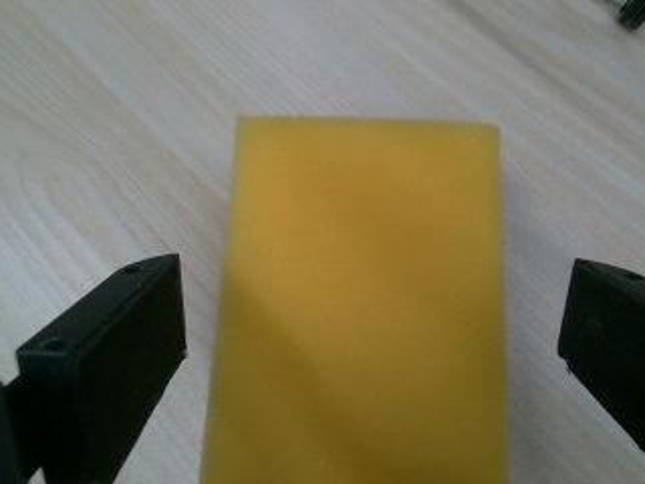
(1) Given the yellow sponge at x=365, y=311 and the spot at pixel x=609, y=75, return the one farther from the camera.
Solution: spot at pixel x=609, y=75
(2) Given the spot at pixel x=180, y=412 and the spot at pixel x=248, y=386, return the one farther from the camera.
Solution: spot at pixel x=180, y=412
(3) Given the spot at pixel x=631, y=333 and the spot at pixel x=283, y=222, return the one farther from the camera.
Solution: spot at pixel x=283, y=222
(4) Given the spot at pixel x=299, y=448 and the spot at pixel x=1, y=91, return the one farther from the camera.
Solution: spot at pixel x=1, y=91
(5) Q: distance between the spot at pixel x=248, y=386 and the yellow sponge at x=365, y=311? In meters, please.
Solution: 0.03
(6) How much is the distance from the spot at pixel x=180, y=412 to the spot at pixel x=283, y=222? In meters, please.
Solution: 0.07
